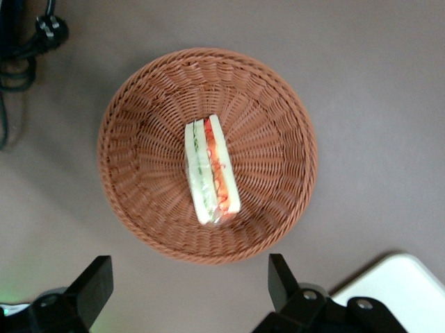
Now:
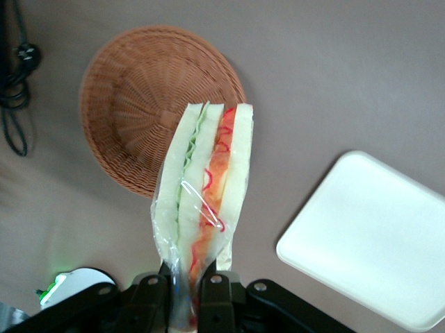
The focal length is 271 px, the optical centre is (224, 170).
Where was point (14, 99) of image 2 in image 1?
[10, 78]
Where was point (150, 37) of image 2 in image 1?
[225, 64]
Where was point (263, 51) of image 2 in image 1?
[344, 118]
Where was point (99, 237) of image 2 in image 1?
[69, 271]
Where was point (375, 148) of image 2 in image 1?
[429, 256]
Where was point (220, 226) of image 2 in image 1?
moved
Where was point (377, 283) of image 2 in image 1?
out of view
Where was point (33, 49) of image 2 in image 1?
[58, 25]
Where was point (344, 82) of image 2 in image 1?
[420, 178]
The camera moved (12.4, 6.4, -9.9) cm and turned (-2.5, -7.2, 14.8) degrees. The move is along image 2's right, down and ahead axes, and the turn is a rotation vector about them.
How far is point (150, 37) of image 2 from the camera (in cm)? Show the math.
Same point in image 1: (225, 64)
Lens distortion: small
Corrected for the turn = (225, 64) rotated by (2.5, 7.2, -14.8) degrees = (230, 49)
Shift in x = 230 − 150 = 80 px
Pixels from centre = 230 − 224 = 6 px
Depth = (focal length × move right − pixels from centre × move ahead) ÷ shift = (271 × 12.4 − 6 × (-9.9)) ÷ 80 = (3360.4 − (-59.4)) ÷ 80 = 3419.8 ÷ 80 = 42.7 cm
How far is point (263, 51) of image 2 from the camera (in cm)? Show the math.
Same point in image 1: (344, 118)
Lens distortion: small
Corrected for the turn = (344, 118) rotated by (2.5, 7.2, -14.8) degrees = (368, 66)
Shift in x = 368 − 263 = 105 px
Pixels from centre = 368 − 224 = 144 px
Depth = (focal length × move right − pixels from centre × move ahead) ÷ shift = (271 × 12.4 − 144 × (-9.9)) ÷ 105 = (3360.4 − (-1425.6)) ÷ 105 = 4786 ÷ 105 = 45.6 cm
